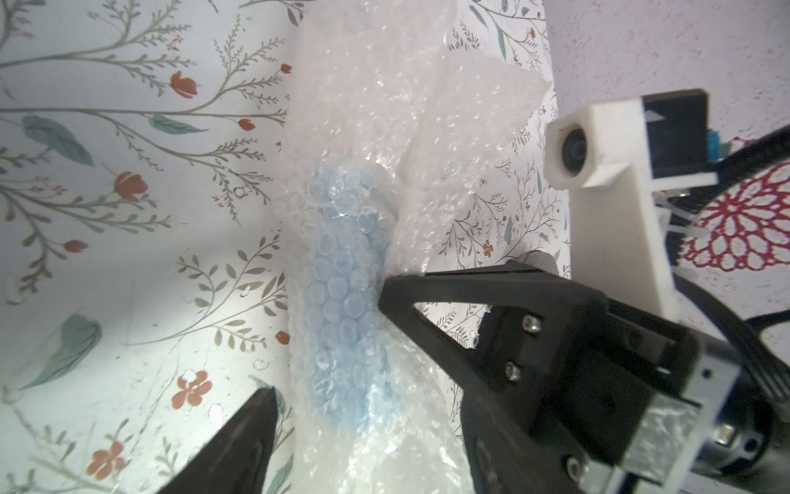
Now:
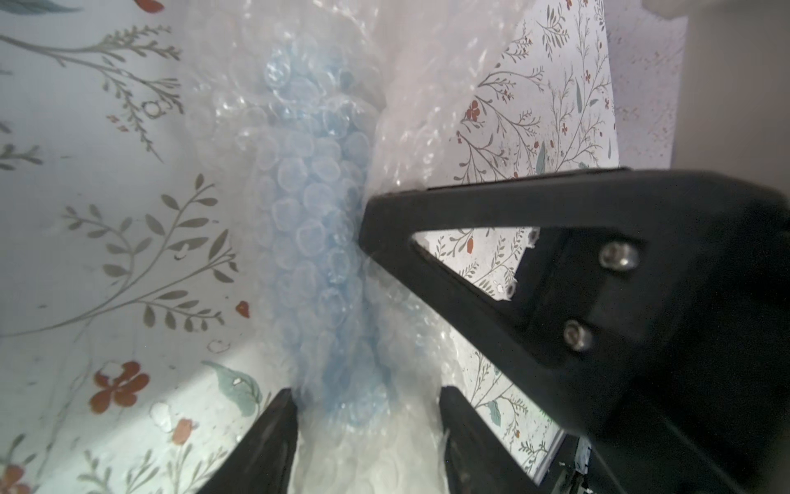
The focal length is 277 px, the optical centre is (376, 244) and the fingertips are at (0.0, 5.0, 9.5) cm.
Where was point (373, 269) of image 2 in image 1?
[386, 324]
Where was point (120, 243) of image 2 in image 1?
[207, 283]
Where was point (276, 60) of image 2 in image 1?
[336, 185]
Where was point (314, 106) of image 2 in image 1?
[355, 211]
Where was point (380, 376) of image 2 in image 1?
[389, 399]
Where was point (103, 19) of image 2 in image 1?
[219, 135]
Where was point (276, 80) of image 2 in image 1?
[334, 195]
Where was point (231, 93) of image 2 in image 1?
[304, 199]
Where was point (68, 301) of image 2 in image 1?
[170, 322]
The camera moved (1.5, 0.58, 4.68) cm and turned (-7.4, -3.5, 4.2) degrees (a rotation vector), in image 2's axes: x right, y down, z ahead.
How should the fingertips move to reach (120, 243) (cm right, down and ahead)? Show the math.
Same point in image 1: (207, 283)
Lens distortion: small
With the camera's turn undone = (207, 283) rotated by (7.4, 3.5, -4.2) degrees = (233, 257)
Disparity in x = 233 - 120 = 113 px
Pixels from centre = 233 - 376 = -143 px
Depth = (focal length * move right - pixels from centre * move ahead) / disparity = (277 * 1.5 - (-143) * 4.68) / 113 = (415.5 - (-669.24)) / 113 = 1084.74 / 113 = 9.6 cm
Right of the camera = (x - centre x) * depth / focal length = (120 - 376) * 9.6 / 277 = -8.9 cm
Down from the camera = (y - centre y) * depth / focal length = (243 - 244) * 9.6 / 277 = 0.0 cm
Offset = (right, down, depth) - fingertips = (-8.9, 0.0, 9.6) - (0.0, 5.0, 9.5) = (-8.9, -5.0, 0.1) cm
Between the fingers? no
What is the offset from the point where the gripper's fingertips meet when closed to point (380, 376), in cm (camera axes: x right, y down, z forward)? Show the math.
Same point in image 1: (389, 399)
Lens distortion: small, but non-square pixels can throw off triangulation
Depth ≈ 9.6 cm
Right of the camera ≈ 0.1 cm
Down from the camera ≈ 4.3 cm
Offset = (right, down, depth) - fingertips = (0.1, 4.3, 9.6) - (0.0, 5.0, 9.5) = (0.1, -0.7, 0.1) cm
Between the fingers? yes
